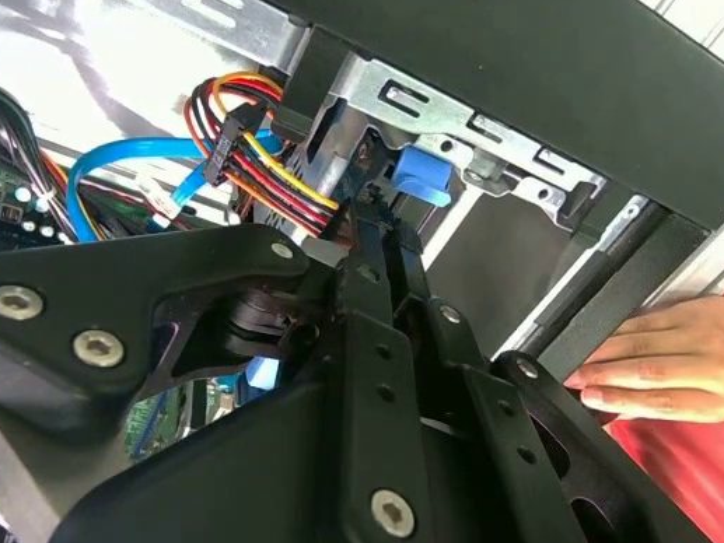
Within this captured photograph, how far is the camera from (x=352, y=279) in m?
0.118

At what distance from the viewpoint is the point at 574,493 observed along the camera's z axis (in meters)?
0.099

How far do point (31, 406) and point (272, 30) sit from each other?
8.7 cm

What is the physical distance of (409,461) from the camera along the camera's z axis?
0.072 meters

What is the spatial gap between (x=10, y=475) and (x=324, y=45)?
0.322ft

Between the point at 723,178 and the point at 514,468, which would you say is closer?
the point at 514,468

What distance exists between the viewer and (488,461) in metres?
0.082

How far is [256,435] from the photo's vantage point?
0.073m

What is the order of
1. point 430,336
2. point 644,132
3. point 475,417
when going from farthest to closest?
point 644,132 > point 430,336 > point 475,417

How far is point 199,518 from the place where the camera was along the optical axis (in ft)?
0.195

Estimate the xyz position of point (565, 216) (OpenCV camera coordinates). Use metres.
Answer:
(0.061, -0.017, 0.169)

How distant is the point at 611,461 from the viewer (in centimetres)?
9.9

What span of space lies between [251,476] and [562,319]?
0.456 feet

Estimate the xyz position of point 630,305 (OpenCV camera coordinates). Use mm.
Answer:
(85, 11, 179)

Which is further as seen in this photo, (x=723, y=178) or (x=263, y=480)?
(x=723, y=178)

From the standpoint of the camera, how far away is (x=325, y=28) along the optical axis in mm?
115

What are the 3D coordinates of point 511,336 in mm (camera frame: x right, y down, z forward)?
(50, 22, 189)

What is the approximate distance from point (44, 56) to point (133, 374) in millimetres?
259

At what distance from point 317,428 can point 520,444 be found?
3.1 centimetres

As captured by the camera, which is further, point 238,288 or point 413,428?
point 238,288

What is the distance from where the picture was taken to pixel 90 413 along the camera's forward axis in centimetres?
6.6

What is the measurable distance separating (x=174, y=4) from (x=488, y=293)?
158 mm

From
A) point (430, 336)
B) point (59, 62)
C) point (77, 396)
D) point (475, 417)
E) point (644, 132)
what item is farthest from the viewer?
point (59, 62)
